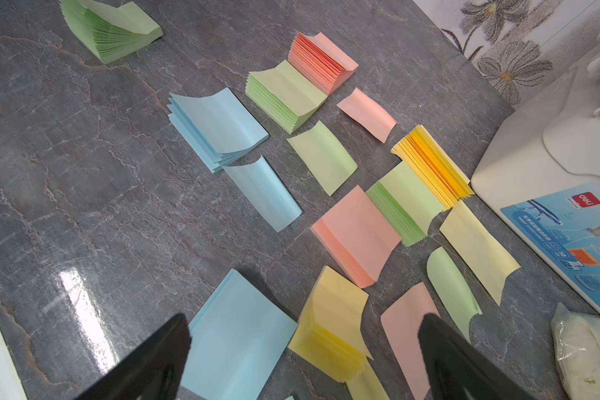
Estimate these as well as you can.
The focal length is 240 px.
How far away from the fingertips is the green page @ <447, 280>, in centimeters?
25.2
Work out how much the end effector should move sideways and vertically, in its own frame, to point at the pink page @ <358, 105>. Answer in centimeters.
right 7.8; up 4.0
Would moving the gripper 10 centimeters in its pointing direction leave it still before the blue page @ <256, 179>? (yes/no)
Yes
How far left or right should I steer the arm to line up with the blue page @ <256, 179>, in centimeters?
left 5.5
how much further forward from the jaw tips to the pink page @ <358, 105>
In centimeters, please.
30.2
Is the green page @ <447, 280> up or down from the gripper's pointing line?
down
